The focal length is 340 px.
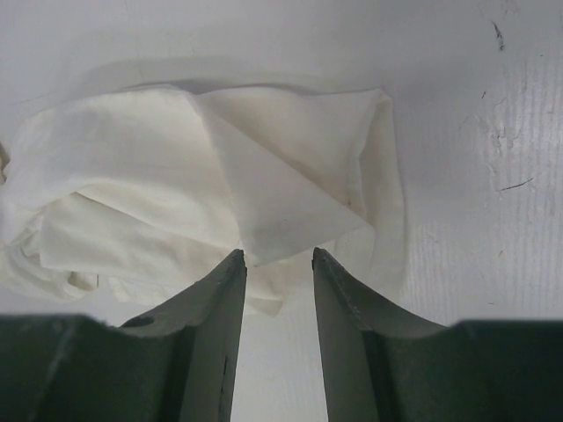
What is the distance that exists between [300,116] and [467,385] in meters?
0.17

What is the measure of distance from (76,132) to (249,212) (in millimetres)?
122

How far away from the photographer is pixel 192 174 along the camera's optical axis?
7.51 inches

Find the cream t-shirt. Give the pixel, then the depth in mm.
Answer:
[265, 194], 175 mm

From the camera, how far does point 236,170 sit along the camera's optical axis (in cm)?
17.9

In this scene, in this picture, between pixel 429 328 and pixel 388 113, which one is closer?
pixel 429 328

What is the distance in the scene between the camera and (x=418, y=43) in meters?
0.16

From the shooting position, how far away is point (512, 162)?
0.16m

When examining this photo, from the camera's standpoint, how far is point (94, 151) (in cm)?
19.7

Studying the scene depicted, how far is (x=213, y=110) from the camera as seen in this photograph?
192mm

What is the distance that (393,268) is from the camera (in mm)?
204

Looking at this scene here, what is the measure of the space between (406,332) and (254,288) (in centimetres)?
14.6

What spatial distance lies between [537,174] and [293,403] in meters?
0.24

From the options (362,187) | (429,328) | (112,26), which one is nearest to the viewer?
(429,328)

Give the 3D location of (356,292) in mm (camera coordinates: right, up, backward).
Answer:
(21, -21, -95)

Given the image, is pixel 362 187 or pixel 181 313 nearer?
pixel 181 313

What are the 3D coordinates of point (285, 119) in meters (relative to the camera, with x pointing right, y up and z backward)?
(0.002, 0.052, -0.186)

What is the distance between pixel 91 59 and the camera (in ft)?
0.86
